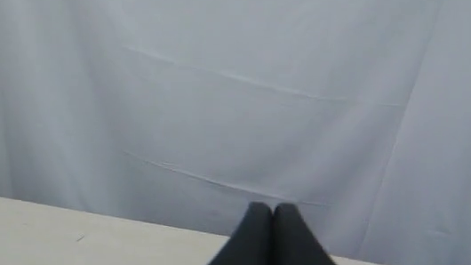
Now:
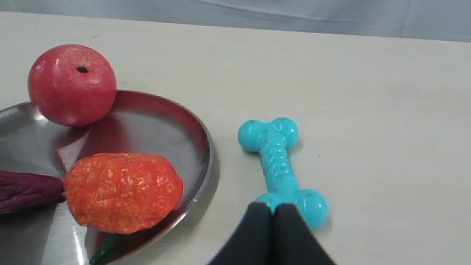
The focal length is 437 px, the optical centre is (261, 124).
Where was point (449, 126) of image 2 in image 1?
out of view
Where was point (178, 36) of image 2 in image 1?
[160, 242]
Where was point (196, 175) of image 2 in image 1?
out of view
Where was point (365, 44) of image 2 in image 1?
hidden
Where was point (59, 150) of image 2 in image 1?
out of view
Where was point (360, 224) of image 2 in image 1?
out of view
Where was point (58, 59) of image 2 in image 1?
out of view
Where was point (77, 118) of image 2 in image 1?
out of view
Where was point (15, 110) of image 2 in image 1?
out of view
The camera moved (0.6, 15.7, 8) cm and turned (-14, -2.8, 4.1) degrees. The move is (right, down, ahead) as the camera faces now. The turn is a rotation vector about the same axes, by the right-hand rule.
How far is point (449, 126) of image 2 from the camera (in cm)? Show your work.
Same point in image 1: out of view, so can't triangulate
Depth ≈ 47.1 cm
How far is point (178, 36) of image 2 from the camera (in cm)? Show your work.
Same point in image 1: (160, 242)
Lens distortion: small
Corrected for the turn = (160, 242) rotated by (14, 2.8, -4.1) degrees = (190, 138)
Parallax in y = 138 - 36 = 102 px
Pixels from centre = 138 - 124 = 14 px
Depth = (focal length * move down - pixels from centre * move ahead) / parallax = (437 * 15.7 - 14 * 8) / 102 = (6860.9 - 112) / 102 = 6748.9 / 102 = 66.2 cm
